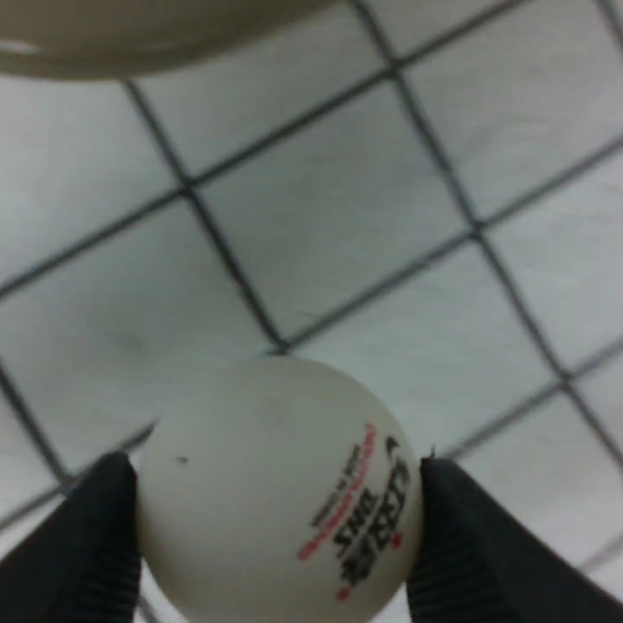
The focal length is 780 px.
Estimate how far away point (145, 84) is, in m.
0.154
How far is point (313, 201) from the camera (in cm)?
16.0
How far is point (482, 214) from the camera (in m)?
0.166
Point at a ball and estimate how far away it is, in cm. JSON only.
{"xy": [280, 481], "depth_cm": 9.4}
